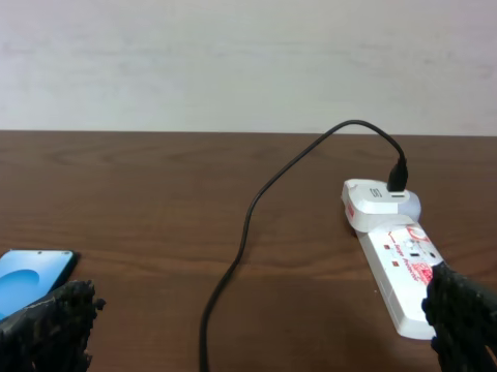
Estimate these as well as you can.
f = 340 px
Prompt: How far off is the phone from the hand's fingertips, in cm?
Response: Approx. 30.3 centimetres

